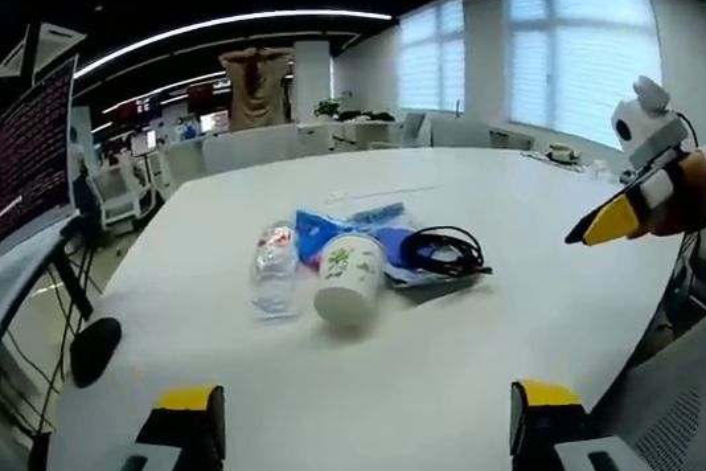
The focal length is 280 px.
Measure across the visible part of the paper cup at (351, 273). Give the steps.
Real size ≈ 9.8 cm
Opposite edges: (344, 326), (357, 234)
Size in pixels = √((357 − 344)² + (326 − 234)²) = 93 px
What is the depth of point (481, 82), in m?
2.53
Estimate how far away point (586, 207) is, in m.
0.62
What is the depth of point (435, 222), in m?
0.49
